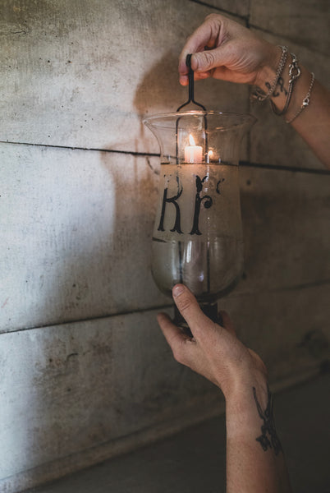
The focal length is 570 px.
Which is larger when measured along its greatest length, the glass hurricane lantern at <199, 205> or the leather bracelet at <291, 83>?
The glass hurricane lantern
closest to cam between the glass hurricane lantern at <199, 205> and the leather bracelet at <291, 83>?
The glass hurricane lantern
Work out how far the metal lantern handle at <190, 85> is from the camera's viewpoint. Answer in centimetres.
Around 68 cm
